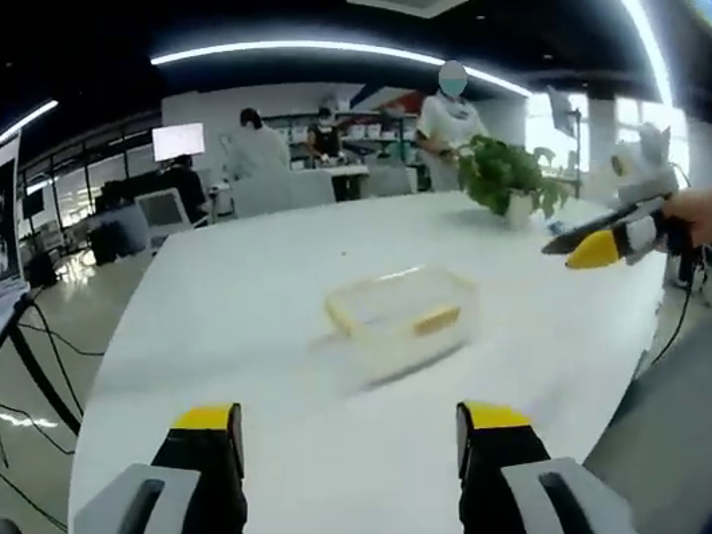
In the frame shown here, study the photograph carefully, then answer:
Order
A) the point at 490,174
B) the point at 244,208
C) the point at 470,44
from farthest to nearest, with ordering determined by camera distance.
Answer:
the point at 470,44 → the point at 244,208 → the point at 490,174

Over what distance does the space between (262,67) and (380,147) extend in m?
2.422

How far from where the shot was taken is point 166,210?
1772 mm

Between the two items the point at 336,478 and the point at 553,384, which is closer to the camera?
the point at 336,478

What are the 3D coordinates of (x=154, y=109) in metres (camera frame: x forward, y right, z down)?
(3.353, -3.386, -2.718)

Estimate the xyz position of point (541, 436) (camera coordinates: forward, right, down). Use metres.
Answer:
(0.194, 0.181, 0.162)

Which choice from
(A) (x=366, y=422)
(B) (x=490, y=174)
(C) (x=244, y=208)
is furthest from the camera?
(C) (x=244, y=208)

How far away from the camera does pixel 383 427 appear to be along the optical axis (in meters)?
0.237

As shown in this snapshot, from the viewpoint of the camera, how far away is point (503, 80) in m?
3.772

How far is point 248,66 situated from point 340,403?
4864 mm

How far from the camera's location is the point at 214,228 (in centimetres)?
102.3

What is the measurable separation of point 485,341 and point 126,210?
13.804 feet

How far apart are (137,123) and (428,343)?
17.935 ft

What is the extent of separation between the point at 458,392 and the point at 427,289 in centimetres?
17.3

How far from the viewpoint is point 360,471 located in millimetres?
193

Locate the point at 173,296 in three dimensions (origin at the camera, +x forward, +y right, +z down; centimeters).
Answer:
(50.0, -37.8, 5.9)

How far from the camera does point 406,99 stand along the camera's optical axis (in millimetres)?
4791

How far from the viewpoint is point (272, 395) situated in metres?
0.277

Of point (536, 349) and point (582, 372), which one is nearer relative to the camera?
point (582, 372)

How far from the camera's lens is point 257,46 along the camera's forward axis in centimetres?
284.0

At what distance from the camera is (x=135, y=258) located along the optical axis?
298.4cm

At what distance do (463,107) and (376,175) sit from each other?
1353mm

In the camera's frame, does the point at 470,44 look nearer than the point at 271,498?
No
